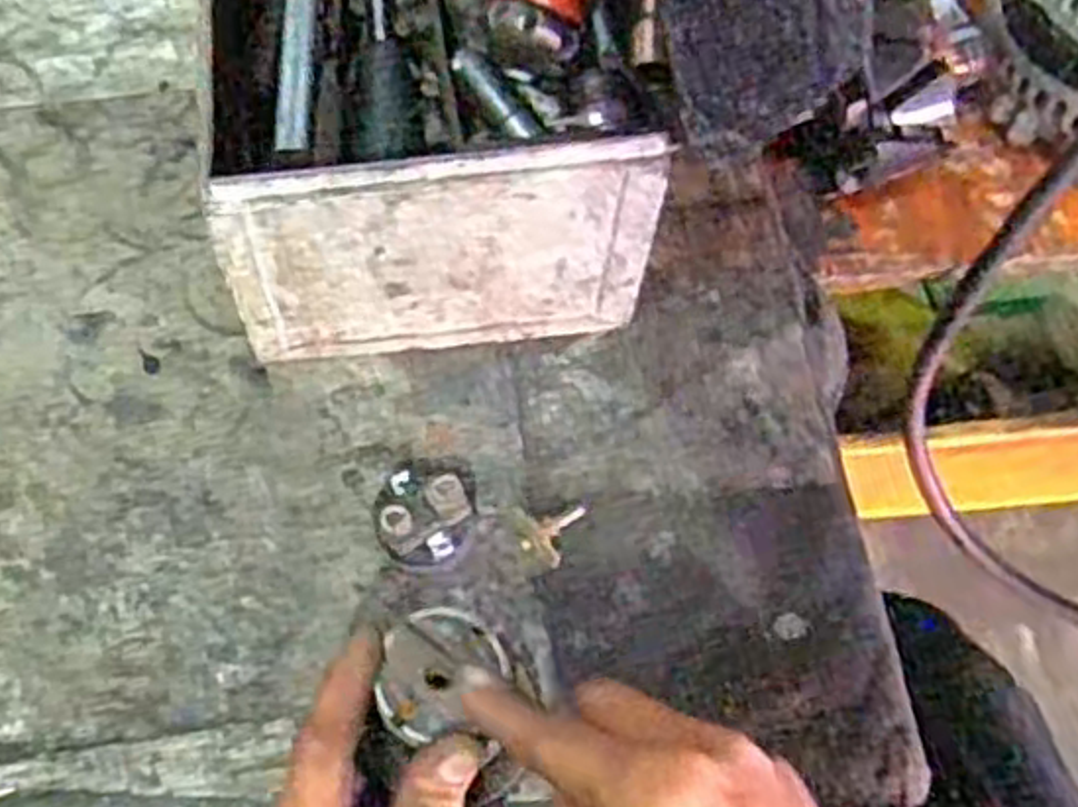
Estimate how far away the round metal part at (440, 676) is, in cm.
43.1
